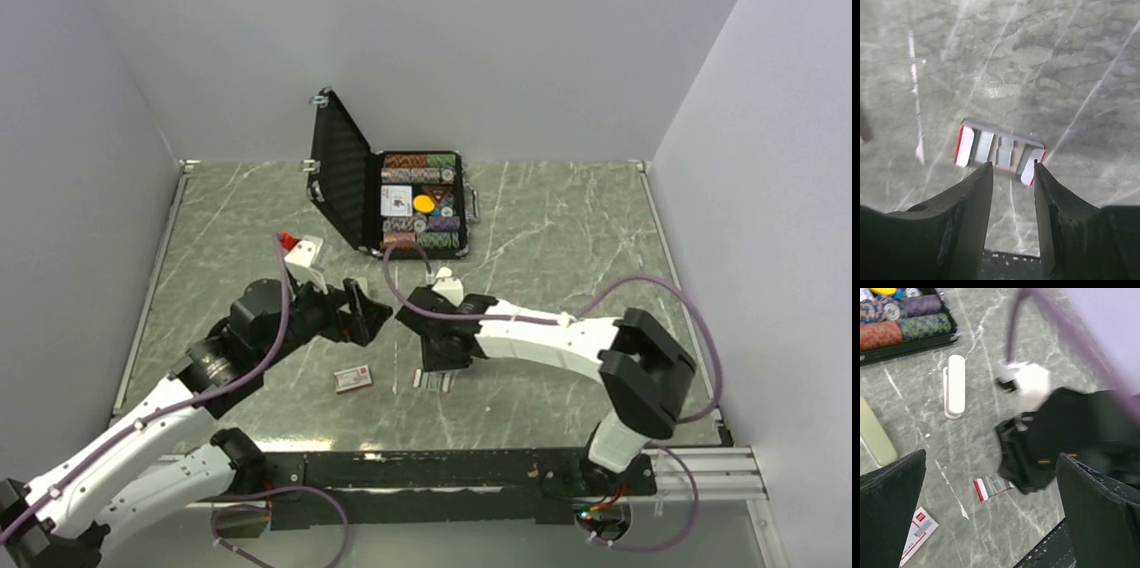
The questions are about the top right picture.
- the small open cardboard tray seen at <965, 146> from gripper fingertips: 5.4 cm
